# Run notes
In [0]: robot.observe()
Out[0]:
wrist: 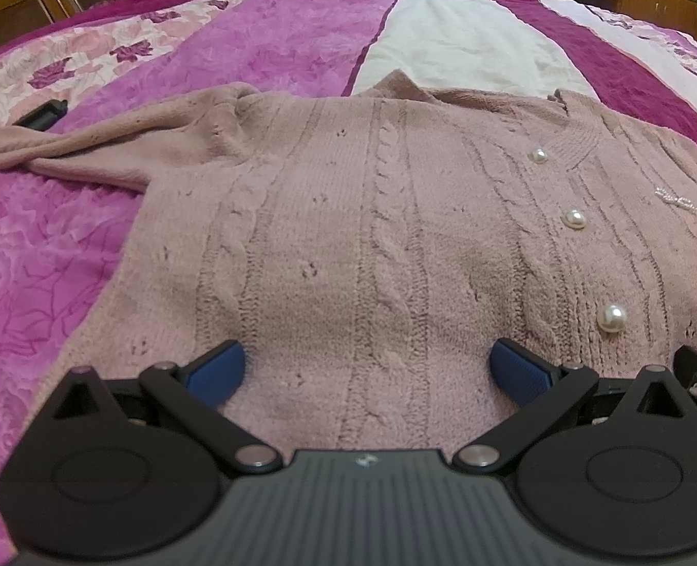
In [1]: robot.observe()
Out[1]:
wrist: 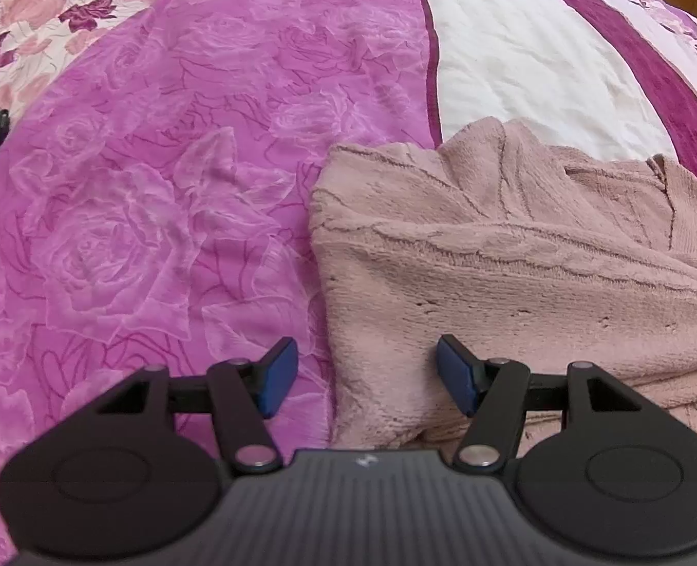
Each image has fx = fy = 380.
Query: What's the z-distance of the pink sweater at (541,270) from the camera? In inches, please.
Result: 6.1 in
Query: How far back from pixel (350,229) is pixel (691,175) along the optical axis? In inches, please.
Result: 2.5 in
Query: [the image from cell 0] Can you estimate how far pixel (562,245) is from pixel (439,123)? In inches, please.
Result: 6.1 in
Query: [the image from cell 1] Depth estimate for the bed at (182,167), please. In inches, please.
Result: 8.7 in
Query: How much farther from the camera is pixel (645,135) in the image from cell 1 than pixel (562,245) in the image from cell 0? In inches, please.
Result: 4.9 in
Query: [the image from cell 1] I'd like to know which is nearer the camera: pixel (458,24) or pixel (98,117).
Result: pixel (98,117)
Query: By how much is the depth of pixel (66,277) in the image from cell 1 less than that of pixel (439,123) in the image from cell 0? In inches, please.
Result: 3.8 in
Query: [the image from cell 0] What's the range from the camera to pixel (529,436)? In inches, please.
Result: 2.5 in
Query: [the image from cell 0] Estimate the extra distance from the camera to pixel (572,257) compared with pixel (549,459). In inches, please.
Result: 4.1 in
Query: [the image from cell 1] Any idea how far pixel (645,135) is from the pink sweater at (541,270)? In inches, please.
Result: 11.8 in
